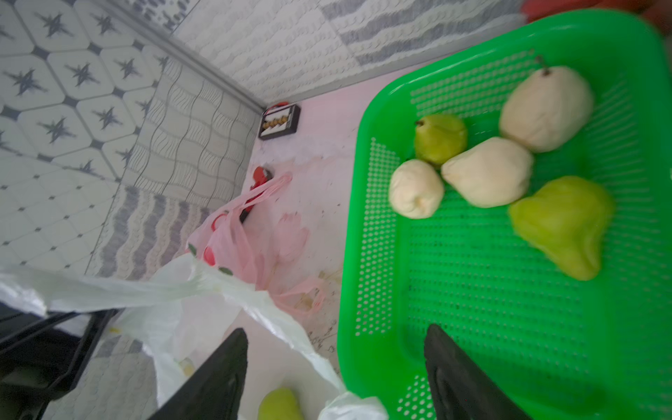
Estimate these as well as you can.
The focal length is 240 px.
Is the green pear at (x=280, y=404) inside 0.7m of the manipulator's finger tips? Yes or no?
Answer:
Yes.
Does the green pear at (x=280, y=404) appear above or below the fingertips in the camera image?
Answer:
Below.
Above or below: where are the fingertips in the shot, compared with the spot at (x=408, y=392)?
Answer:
Above.
